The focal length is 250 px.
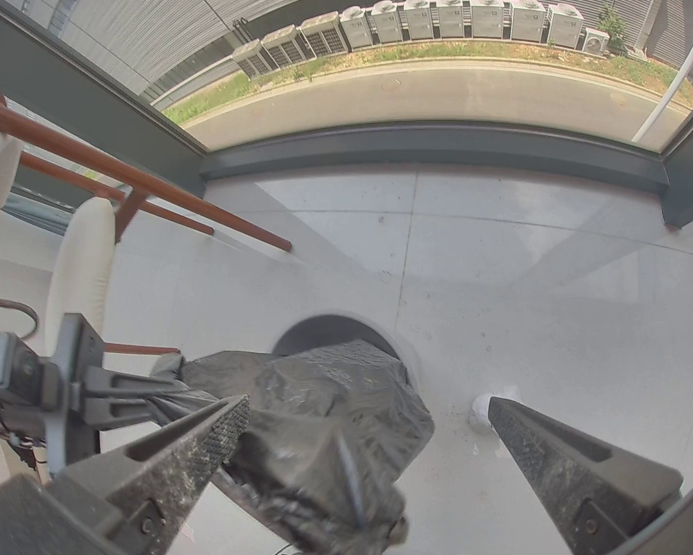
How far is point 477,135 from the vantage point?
0.479 metres

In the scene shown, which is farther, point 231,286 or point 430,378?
point 231,286

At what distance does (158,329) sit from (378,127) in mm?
1028

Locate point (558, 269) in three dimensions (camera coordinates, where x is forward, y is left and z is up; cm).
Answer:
(41.5, -43.8, 1.9)

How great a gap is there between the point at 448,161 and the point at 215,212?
0.523 m

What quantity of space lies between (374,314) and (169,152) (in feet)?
2.817

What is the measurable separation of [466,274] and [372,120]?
0.446 meters

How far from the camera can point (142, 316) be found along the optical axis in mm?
911

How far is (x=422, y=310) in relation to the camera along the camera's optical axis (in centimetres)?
51.0

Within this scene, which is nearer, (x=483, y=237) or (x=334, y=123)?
(x=483, y=237)

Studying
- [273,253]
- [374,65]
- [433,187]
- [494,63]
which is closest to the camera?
[494,63]

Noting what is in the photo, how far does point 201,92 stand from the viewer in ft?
1.931

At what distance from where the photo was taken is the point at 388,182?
1.963 ft

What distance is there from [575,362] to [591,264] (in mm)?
212

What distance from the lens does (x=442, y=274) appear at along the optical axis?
508 mm

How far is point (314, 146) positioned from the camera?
0.641m

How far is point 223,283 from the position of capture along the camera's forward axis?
2.430 feet

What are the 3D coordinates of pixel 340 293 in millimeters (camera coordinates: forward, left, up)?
(586, 14, -38)

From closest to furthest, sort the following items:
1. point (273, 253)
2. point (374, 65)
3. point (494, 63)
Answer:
point (494, 63) < point (374, 65) < point (273, 253)

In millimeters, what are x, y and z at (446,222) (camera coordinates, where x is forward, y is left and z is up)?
(525, -222, 123)

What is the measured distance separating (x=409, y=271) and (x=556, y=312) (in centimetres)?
32.5

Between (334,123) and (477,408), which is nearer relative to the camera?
(477,408)

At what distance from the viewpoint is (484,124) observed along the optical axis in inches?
18.63
